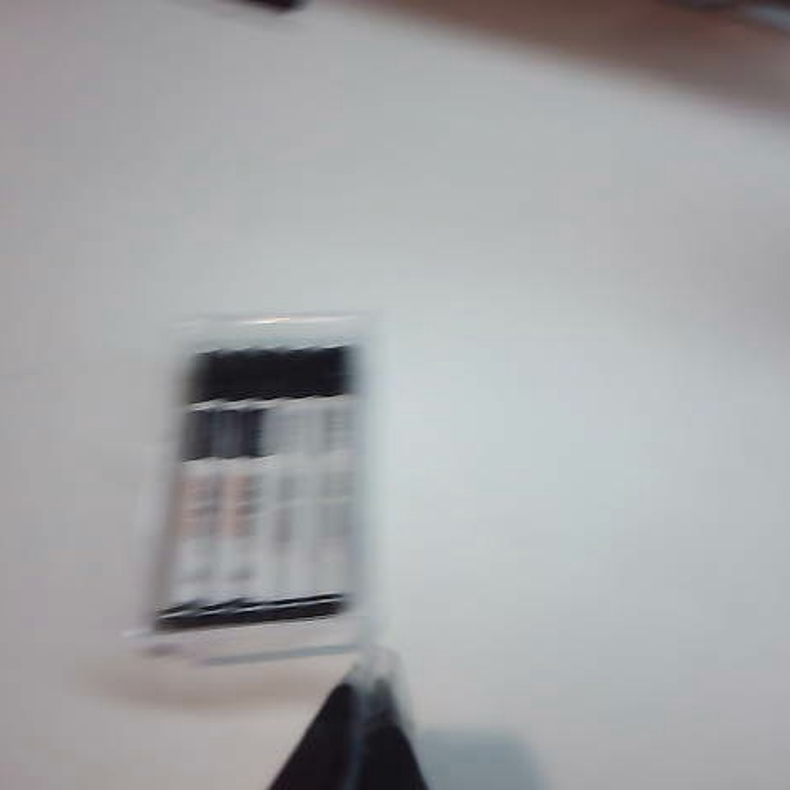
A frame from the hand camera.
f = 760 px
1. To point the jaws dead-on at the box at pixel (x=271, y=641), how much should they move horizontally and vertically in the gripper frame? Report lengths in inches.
Left: 2.7 in, down: 7.7 in.
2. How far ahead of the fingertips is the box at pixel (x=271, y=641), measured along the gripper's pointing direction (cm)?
17.6 cm.
